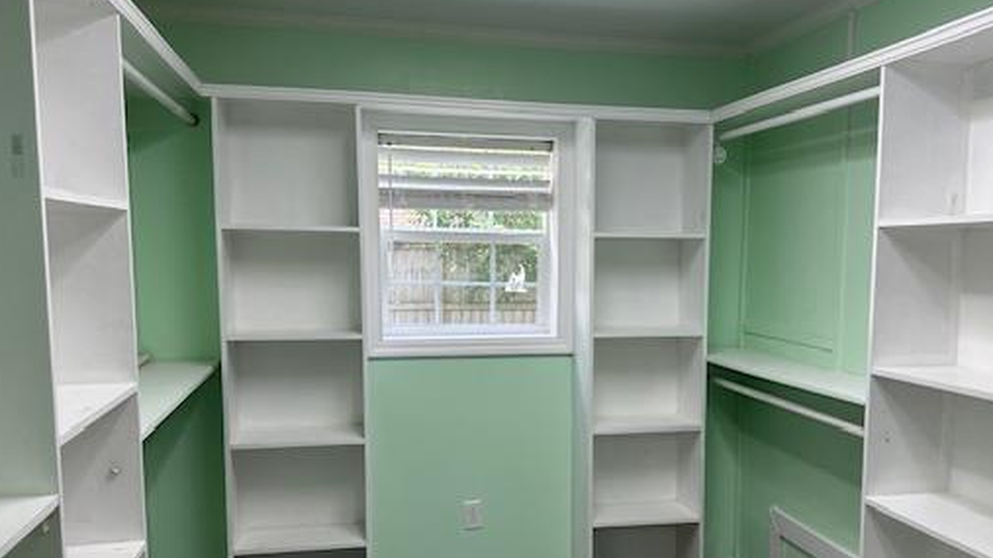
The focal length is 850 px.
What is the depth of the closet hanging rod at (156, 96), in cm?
286.7
